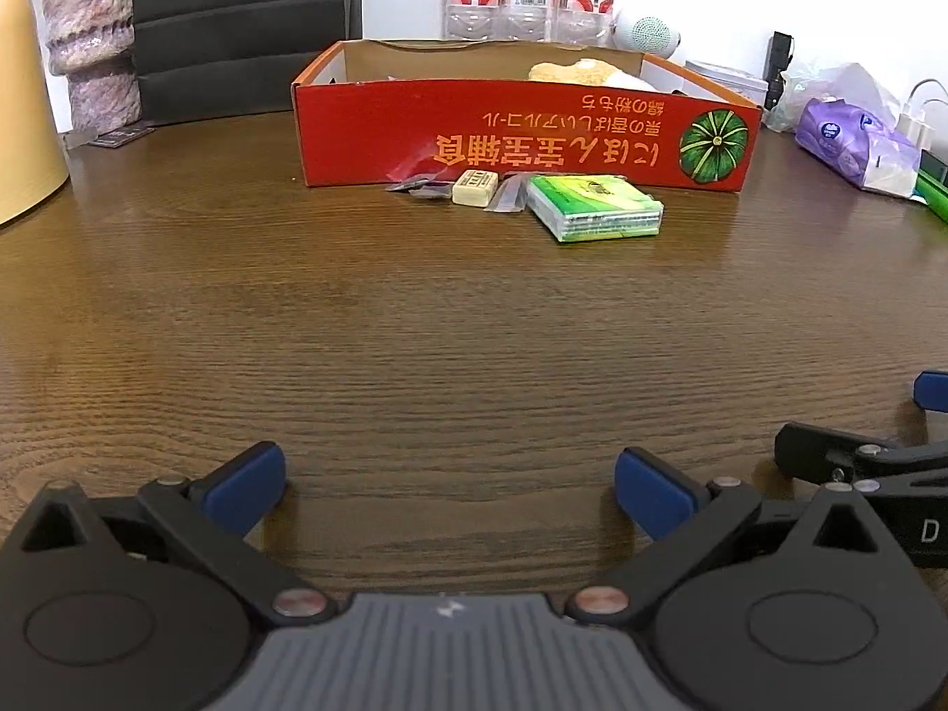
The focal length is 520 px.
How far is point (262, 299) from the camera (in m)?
0.232
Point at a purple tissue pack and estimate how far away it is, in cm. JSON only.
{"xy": [876, 159], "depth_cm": 38.7}
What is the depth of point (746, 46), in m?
0.570
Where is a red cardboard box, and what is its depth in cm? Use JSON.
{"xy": [381, 112], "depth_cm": 30.0}
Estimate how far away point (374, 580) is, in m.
0.130
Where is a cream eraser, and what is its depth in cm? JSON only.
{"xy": [474, 190], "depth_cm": 30.4}
